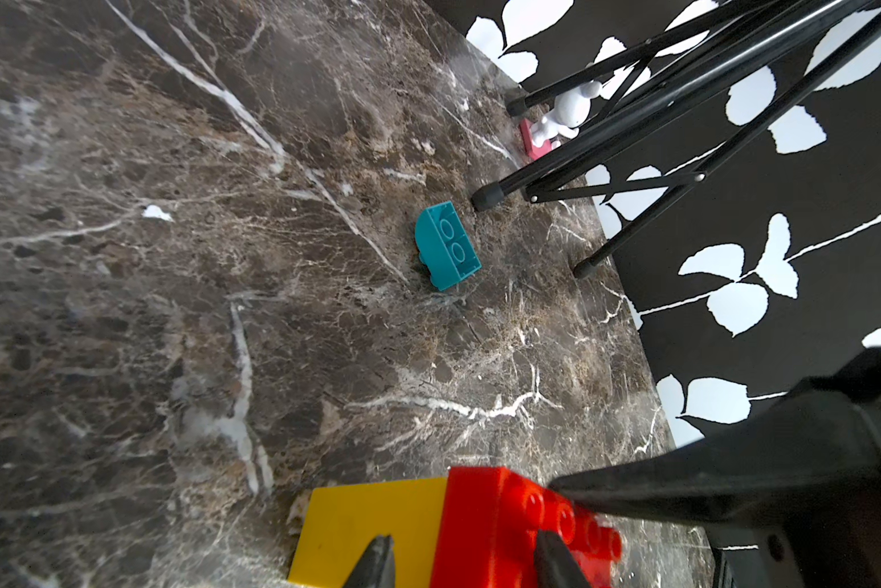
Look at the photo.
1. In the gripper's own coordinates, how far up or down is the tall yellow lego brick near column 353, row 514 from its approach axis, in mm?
22 down
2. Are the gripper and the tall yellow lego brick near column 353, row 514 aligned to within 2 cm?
No.
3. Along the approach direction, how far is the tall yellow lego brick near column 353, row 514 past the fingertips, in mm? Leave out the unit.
28
